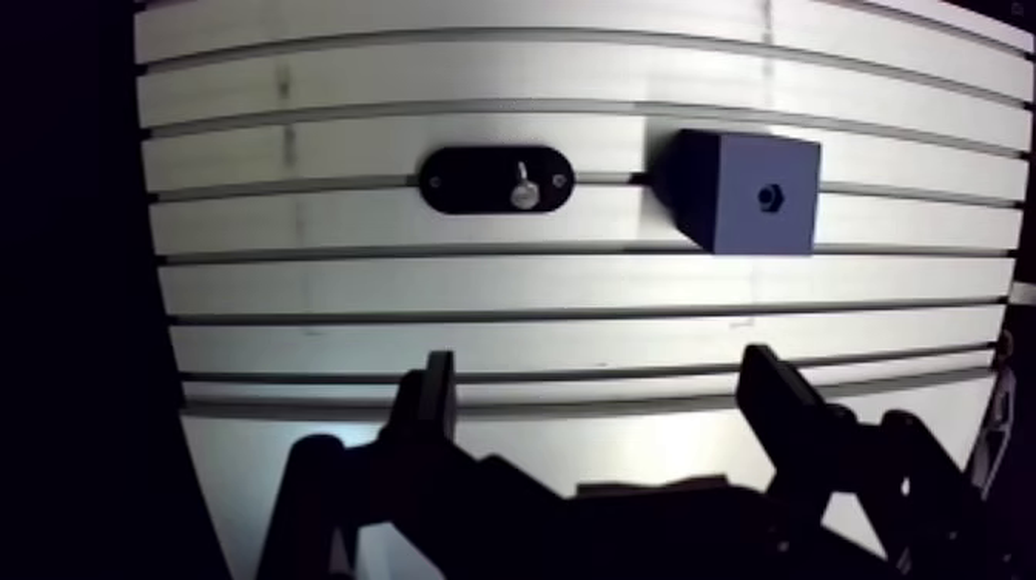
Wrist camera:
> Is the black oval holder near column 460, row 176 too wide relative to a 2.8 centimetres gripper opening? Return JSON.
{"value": true}
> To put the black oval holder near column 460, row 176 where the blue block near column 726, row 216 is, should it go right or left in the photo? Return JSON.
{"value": "right"}
